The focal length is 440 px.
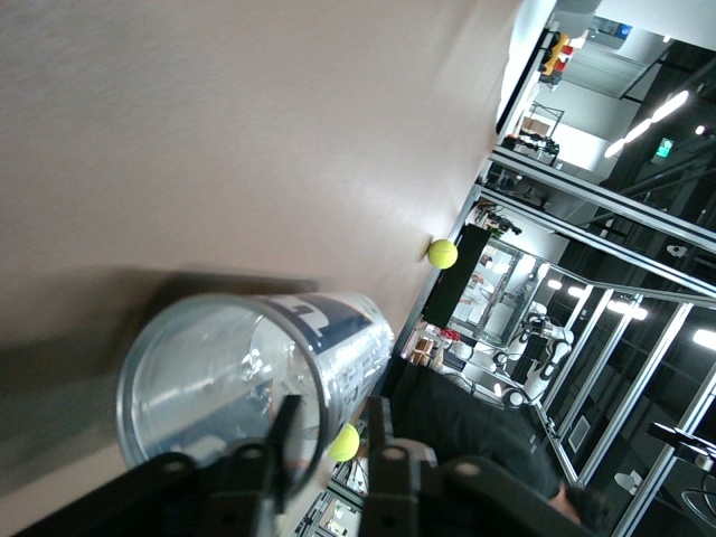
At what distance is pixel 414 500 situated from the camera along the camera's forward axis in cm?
9.6

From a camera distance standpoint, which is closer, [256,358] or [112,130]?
[112,130]

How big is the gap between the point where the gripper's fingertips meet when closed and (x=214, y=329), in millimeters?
66

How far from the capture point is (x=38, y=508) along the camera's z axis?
5.50 inches

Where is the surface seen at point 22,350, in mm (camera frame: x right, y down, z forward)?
(-85, 19, 108)

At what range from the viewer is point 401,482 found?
0.354ft

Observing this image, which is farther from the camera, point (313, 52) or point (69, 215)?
point (313, 52)

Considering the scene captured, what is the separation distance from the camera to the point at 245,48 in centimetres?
13.3

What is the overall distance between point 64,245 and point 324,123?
0.135 m

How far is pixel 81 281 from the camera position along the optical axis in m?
0.114

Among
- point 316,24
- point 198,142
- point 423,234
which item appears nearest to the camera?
point 198,142

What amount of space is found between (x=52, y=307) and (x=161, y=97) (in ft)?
0.197

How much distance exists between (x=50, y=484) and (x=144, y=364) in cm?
4.8

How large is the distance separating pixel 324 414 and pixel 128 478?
2.31 inches

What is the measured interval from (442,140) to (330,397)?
0.444 meters

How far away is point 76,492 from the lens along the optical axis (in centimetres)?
15.7

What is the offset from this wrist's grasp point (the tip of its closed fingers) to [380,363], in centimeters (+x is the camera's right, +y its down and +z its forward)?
(2.0, -1.6, 6.1)

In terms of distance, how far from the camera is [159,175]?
0.123 metres

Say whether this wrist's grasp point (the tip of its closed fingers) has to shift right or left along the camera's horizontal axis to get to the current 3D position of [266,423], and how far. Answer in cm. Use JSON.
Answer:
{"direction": "left", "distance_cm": 3.5}

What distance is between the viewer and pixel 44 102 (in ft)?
0.279

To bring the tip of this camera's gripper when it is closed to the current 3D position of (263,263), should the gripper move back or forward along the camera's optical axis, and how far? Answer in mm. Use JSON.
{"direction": "forward", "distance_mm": 53}

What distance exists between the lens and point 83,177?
3.95 inches

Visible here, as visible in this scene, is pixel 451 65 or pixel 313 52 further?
pixel 451 65

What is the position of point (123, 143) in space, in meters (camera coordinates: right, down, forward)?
(-0.059, -0.032, 0.106)

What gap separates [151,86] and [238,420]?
0.142 m

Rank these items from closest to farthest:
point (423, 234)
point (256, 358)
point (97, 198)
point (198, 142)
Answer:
1. point (97, 198)
2. point (198, 142)
3. point (256, 358)
4. point (423, 234)

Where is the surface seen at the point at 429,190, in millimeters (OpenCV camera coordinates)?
(93, -114, 600)
